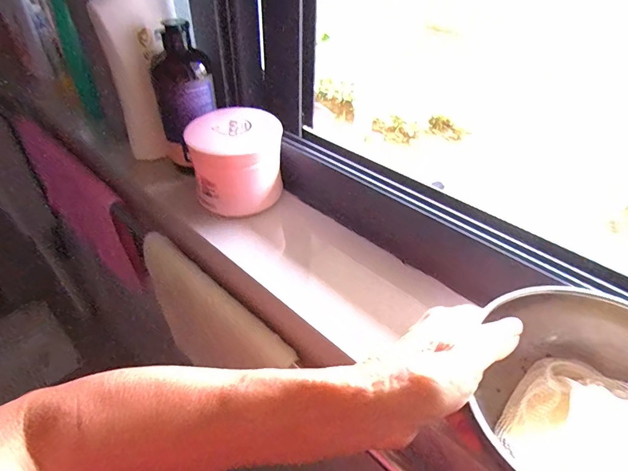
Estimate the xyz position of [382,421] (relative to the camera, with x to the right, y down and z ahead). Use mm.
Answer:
(34, 94, 201)

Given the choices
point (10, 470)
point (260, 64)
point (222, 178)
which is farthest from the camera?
point (260, 64)

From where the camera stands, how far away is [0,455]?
195 mm

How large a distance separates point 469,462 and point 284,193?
32.2 cm

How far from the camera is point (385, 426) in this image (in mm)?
204

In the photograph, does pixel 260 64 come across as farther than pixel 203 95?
Yes

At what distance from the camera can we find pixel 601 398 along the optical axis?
0.234 meters

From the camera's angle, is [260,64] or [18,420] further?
[260,64]

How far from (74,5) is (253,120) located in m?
0.412

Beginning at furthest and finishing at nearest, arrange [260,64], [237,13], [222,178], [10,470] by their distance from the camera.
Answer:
[260,64], [237,13], [222,178], [10,470]

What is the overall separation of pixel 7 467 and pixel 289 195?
36.0 centimetres

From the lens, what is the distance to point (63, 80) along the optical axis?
814 mm

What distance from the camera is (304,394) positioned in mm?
205

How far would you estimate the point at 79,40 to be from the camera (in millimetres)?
669

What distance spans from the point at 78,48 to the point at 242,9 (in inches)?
15.99

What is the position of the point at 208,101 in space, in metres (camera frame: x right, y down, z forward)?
(-0.123, -0.156, 0.450)

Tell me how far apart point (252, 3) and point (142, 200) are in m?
0.299

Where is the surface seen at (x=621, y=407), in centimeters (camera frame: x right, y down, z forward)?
(16.9, 9.5, 22.9)

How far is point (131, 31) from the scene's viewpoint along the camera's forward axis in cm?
46.5

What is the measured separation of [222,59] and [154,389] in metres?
0.414

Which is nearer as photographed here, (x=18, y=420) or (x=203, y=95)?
(x=18, y=420)

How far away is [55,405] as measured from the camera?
211 millimetres

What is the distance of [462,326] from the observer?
0.812 feet
